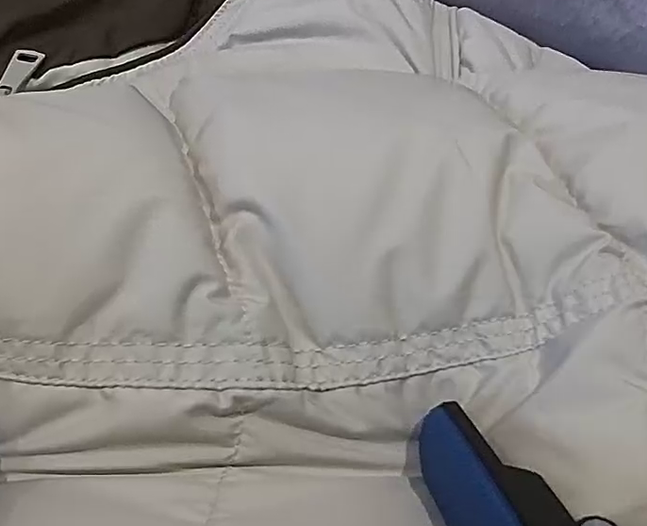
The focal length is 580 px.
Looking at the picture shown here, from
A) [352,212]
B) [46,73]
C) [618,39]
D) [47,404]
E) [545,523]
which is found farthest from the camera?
[618,39]

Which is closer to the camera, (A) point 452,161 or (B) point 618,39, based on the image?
(A) point 452,161

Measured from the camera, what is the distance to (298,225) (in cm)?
13.2

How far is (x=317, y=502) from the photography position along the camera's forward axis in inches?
4.30

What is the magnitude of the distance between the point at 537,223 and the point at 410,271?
0.038 metres

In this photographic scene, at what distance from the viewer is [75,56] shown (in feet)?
0.590

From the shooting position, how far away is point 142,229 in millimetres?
125

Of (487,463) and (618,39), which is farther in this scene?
(618,39)

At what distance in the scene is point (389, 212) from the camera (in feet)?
0.449

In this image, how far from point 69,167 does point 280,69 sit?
80 millimetres

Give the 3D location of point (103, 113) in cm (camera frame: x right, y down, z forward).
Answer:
(-5.9, -4.1, 14.7)

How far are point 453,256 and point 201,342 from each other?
2.41 inches

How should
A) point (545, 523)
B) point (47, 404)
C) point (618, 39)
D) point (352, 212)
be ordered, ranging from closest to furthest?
point (545, 523) → point (47, 404) → point (352, 212) → point (618, 39)

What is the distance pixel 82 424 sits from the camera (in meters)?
0.105

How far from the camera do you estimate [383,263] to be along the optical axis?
0.132 meters

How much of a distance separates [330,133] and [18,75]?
10.9cm

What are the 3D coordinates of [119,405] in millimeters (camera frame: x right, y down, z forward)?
(-40, 29, 108)

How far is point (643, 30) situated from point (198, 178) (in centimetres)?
25.5

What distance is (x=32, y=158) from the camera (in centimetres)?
12.8

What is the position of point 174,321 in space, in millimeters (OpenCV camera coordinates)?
(-31, 12, 118)

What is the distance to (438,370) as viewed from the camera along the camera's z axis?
0.414ft

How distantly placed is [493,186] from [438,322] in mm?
41

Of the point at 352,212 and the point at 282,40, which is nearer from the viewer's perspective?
the point at 352,212
